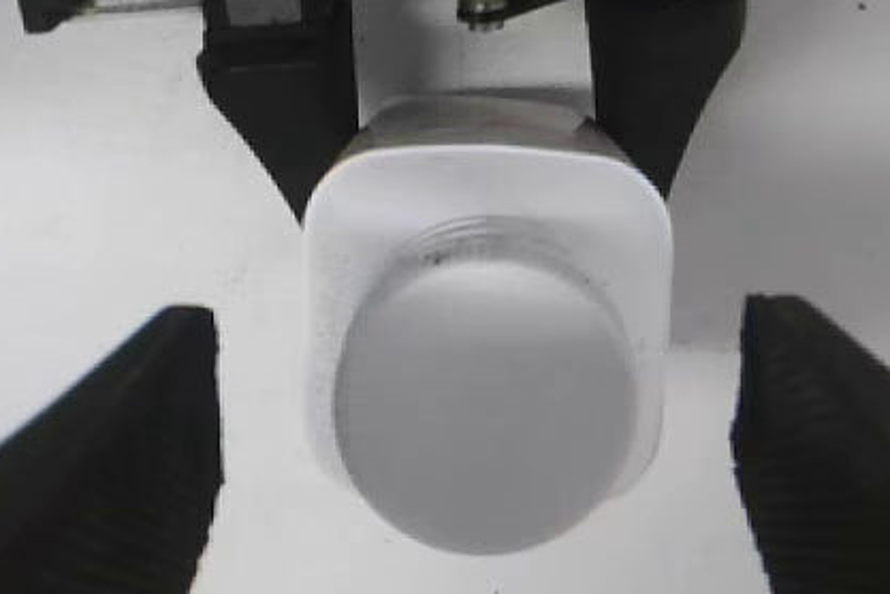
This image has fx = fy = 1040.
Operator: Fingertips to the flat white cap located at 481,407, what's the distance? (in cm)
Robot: Roughly 0.8 centimetres
